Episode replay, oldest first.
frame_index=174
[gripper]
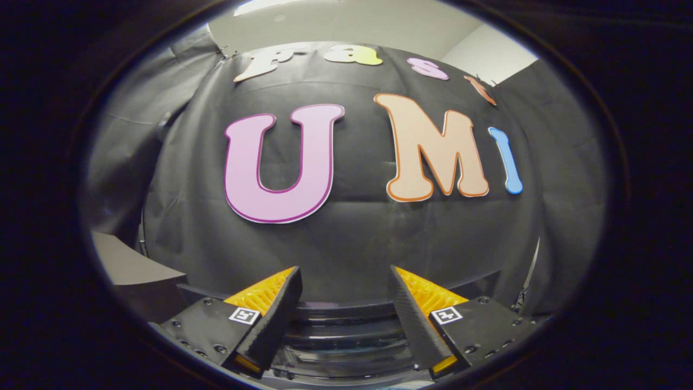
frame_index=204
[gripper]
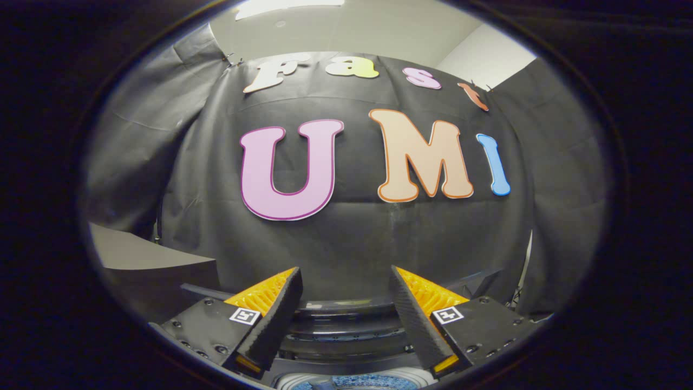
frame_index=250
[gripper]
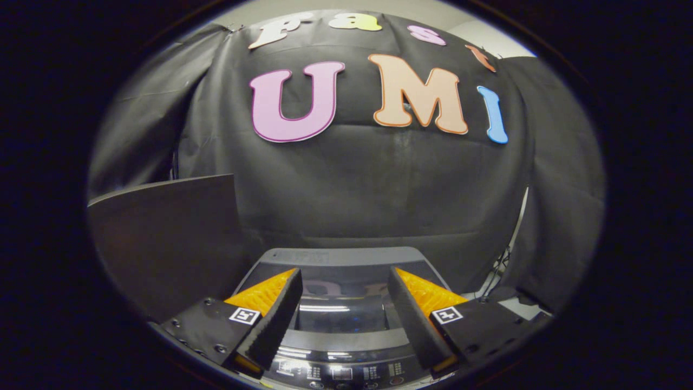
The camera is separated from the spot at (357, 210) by 0.502 m.
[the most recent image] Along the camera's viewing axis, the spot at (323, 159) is 0.463 m out.
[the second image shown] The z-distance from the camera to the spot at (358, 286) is 0.382 m.
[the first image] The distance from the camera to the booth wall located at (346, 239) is 0.330 m.
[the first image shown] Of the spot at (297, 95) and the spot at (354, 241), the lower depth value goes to the spot at (354, 241).
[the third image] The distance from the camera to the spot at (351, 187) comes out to 0.485 m.
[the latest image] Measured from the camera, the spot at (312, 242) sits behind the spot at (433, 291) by 0.426 m.
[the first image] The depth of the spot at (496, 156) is 0.416 m.
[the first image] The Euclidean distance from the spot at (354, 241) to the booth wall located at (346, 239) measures 0.016 m.
